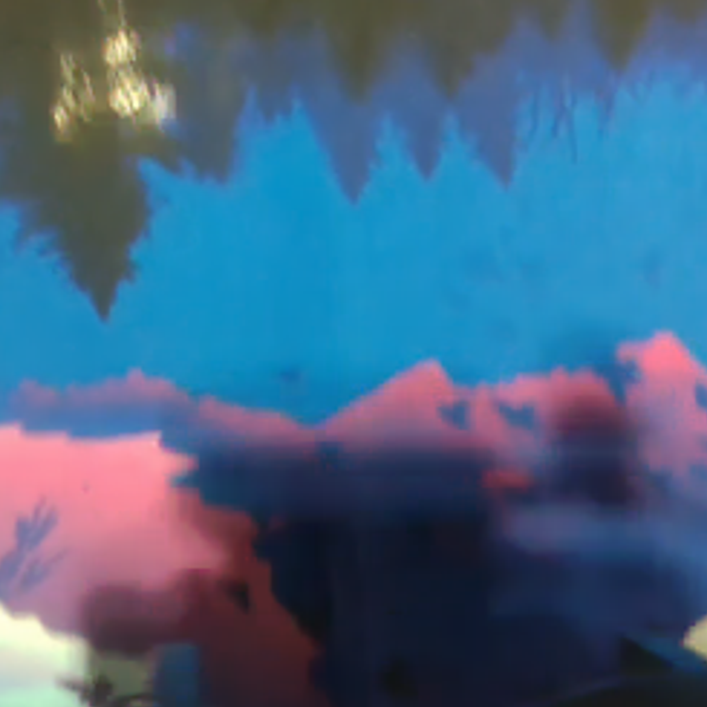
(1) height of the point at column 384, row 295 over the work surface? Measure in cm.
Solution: 0.0 cm.
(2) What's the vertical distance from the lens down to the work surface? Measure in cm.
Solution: 42.0 cm.
